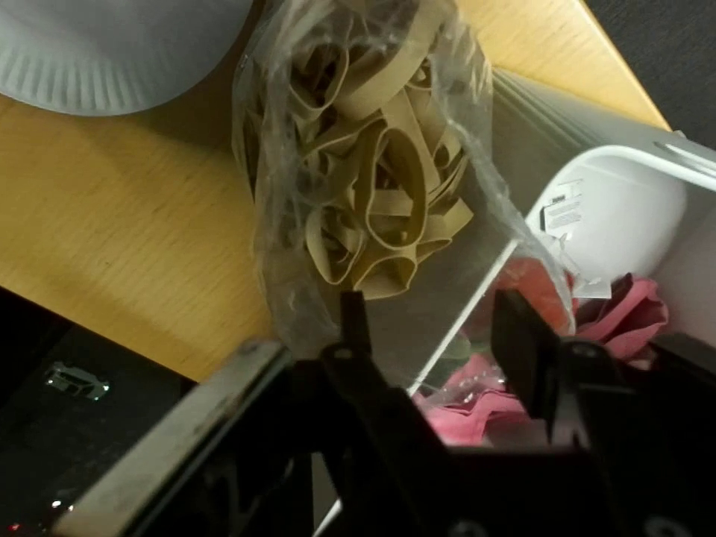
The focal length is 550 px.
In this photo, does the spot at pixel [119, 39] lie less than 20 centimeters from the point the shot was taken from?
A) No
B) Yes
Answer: A
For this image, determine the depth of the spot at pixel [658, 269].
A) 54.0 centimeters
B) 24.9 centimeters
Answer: A
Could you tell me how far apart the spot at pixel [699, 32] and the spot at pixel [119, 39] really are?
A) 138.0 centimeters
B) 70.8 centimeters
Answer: A
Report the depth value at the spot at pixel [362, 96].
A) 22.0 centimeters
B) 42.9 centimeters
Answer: A
